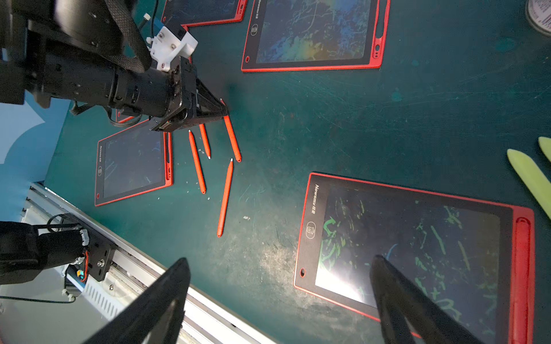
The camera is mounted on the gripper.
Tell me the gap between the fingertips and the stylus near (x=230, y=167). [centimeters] Roughly 24.3 cm.
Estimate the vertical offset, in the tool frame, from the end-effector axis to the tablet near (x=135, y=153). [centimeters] 8.2 cm down.
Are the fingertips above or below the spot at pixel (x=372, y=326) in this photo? Above.
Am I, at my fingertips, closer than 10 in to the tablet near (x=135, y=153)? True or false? False
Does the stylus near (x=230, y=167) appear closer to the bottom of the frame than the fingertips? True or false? False.
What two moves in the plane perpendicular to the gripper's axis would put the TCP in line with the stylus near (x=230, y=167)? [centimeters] 7.8 cm left, then 6.5 cm down.
